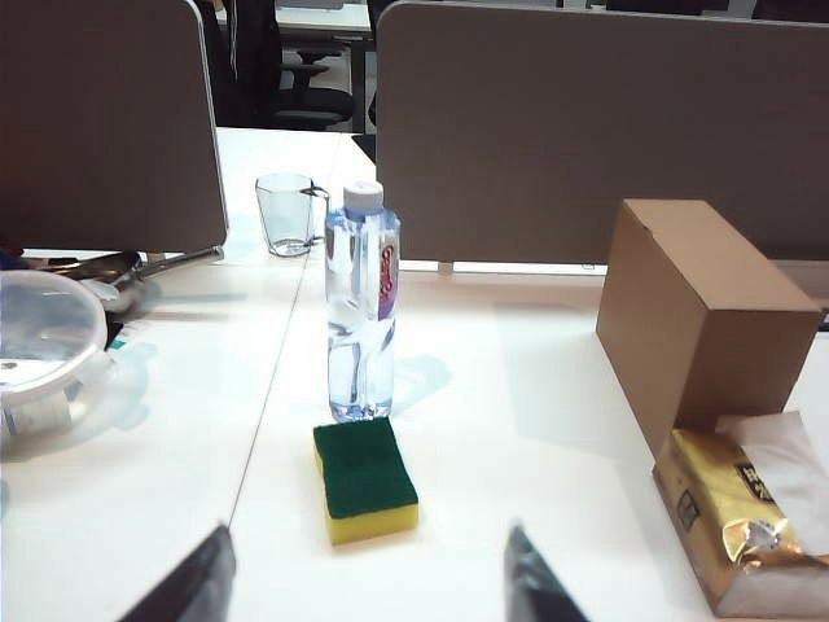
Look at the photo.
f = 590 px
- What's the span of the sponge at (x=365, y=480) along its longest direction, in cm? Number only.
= 10.2
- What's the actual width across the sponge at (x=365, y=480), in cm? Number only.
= 6.6
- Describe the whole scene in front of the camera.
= A white desk holds a clear water bottle, a green and yellow sponge, a glass mug, a round clear plastic container and a brown box with a gold package in front of it. Dark partition panels stand across the desk, with office chairs and another desk behind them. Two blurry dark gripper tips show at the bottom edge.
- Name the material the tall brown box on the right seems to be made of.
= Cardboard
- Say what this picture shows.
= It shows a white office desk with everyday items on it, including a bottle, a sponge and a box, seen from just behind a gripper.
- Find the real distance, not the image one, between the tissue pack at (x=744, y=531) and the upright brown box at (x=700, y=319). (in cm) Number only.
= 15.6
